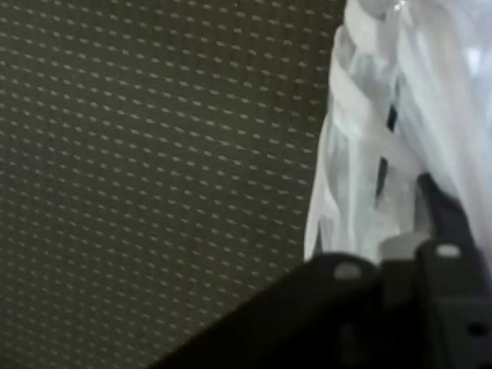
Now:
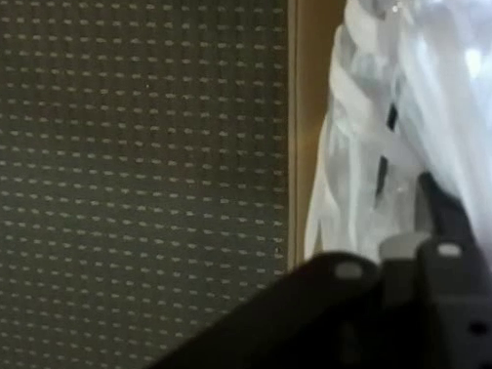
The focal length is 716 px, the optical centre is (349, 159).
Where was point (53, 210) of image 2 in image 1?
[124, 110]
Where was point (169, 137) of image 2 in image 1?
[248, 58]
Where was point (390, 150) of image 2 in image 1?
moved
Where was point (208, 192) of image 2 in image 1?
[278, 118]
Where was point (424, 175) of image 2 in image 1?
moved
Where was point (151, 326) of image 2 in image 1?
[202, 236]
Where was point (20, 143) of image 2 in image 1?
[103, 40]
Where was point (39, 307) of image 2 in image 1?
[97, 200]
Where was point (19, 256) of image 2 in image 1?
[85, 148]
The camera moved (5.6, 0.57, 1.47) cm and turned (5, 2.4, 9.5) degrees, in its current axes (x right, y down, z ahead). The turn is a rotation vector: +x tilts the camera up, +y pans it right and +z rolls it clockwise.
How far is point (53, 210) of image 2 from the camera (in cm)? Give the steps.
In image 1: (124, 110)
Lens distortion: small
With the camera's turn undone = (124, 110) rotated by (-5, -2.4, -9.5) degrees = (91, 213)
Shift in x = 91 − 53 = 38 px
Pixels from centre = 91 − 349 = -258 px
Depth = (focal length × move right − pixels from centre × move ahead) ÷ shift = (716 × 5.6 − (-258) × 1.47) ÷ 38 = (4009.6 − (-379.26)) ÷ 38 = 4388.86 ÷ 38 = 115.5 cm
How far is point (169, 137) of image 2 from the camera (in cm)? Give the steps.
In image 1: (248, 58)
Lens distortion: small
With the camera's turn undone = (248, 58) rotated by (-5, -2.4, -9.5) degrees = (208, 141)
Shift in x = 208 − 169 = 39 px
Pixels from centre = 208 − 349 = -141 px
Depth = (focal length × move right − pixels from centre × move ahead) ÷ shift = (716 × 5.6 − (-141) × 1.47) ÷ 39 = (4009.6 − (-207.27)) ÷ 39 = 4216.87 ÷ 39 = 108.1 cm
